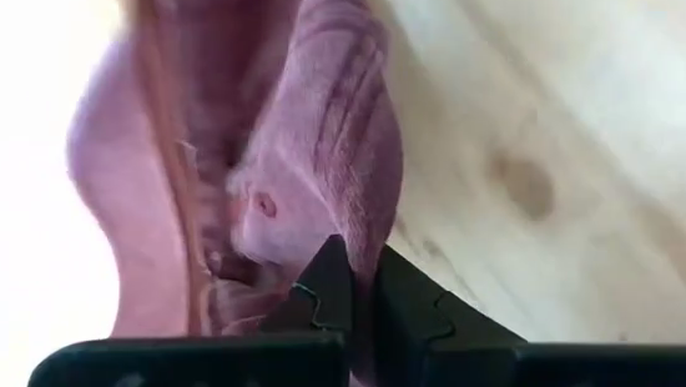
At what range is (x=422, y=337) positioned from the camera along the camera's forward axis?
0.062 m

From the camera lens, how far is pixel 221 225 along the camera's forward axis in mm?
200

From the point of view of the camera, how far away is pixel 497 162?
175 millimetres

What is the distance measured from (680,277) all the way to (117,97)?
0.911 ft

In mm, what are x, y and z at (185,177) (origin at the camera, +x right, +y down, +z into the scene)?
(-82, -8, 206)

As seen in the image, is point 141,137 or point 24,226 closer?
point 141,137

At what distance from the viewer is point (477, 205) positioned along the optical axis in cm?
18.1

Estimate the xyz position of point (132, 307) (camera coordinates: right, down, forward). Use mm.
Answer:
(-127, 69, 238)

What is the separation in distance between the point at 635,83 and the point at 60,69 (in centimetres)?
28.9

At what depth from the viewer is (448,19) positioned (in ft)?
0.553

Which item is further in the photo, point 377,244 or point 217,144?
point 217,144

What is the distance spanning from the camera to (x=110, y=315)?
0.846ft

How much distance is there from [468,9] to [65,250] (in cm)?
27.6

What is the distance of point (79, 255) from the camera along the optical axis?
256mm

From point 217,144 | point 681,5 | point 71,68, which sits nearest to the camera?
point 681,5

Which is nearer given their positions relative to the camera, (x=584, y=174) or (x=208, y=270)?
(x=584, y=174)

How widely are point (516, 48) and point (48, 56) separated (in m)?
0.255

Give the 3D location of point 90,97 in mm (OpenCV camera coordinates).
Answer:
(-146, -55, 226)

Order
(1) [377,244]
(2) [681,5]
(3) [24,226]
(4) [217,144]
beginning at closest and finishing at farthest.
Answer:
(1) [377,244]
(2) [681,5]
(4) [217,144]
(3) [24,226]

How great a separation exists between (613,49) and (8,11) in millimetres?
318

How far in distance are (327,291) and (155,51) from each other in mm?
178

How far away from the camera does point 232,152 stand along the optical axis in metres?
0.197

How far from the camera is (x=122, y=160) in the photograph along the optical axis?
0.729 ft
